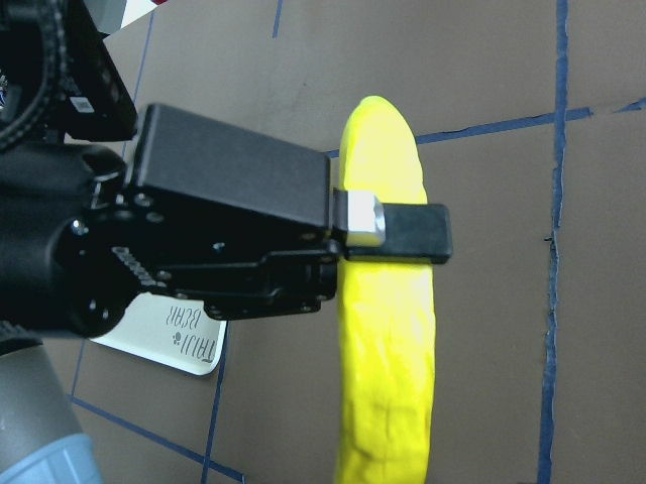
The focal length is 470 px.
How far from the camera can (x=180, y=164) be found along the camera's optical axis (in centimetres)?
13.5

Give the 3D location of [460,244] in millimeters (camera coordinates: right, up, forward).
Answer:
(131, -4, 447)

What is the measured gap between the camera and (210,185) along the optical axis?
5.36 inches

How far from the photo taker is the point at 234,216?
0.464 ft

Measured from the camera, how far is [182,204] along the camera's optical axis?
13.7 centimetres

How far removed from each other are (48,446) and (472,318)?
1.119 ft

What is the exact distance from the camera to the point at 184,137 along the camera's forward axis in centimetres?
13.8

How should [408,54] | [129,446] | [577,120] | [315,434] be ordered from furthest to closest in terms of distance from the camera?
[129,446], [408,54], [315,434], [577,120]

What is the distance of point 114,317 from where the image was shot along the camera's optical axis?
0.586 feet

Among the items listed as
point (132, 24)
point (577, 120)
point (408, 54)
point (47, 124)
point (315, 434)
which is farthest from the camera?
point (132, 24)

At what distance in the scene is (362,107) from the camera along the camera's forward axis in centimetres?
19.1

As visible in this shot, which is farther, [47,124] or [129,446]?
[129,446]

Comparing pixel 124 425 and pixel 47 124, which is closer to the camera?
pixel 47 124

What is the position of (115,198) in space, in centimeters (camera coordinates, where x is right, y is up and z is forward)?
(-6.4, 1.3, 14.3)

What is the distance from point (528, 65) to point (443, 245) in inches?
14.17

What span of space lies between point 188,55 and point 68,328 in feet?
2.64

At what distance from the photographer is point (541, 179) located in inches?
16.26

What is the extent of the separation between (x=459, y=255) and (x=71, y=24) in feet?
1.22

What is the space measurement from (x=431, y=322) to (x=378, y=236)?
0.04 m

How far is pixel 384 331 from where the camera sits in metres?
0.16

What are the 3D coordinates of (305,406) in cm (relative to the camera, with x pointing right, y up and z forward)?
(-2.1, -18.6, 52.0)

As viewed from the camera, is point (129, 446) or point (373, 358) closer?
point (373, 358)

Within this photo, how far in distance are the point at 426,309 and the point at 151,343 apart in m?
0.65
